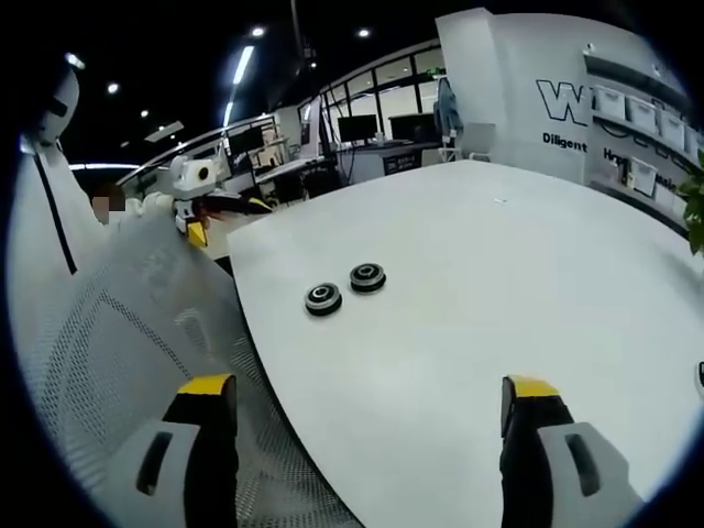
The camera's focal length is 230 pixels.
Q: Range to the spot at (278, 342) in mm? No need to be exact.
A: 232 mm
Q: camera to the spot at (256, 114) distance pls
Give it in mm. No need to be exact.
A: 4419 mm
Q: Calculate the distance from the spot at (337, 453) to the spot at (343, 98). Give it in mm. No need to be exact.
A: 5800 mm
Q: What's the camera depth reading for the spot at (413, 259) in mm? No need to be exact.
A: 329 mm
Q: How far away does the spot at (179, 235) sit from the point where this was shot in mm? No need to be exact.
A: 286 mm
Q: Can you tell how far the spot at (343, 98) is from the camera in mm? No need to be exact.
A: 4255 mm
Q: Depth check: which is nearer the camera, the spot at (337, 453) or the spot at (310, 273)?
A: The spot at (337, 453)
Q: I'd like to know the distance between the spot at (310, 273) and the spot at (413, 259). Give it in mm. No need to be exact.
A: 151 mm
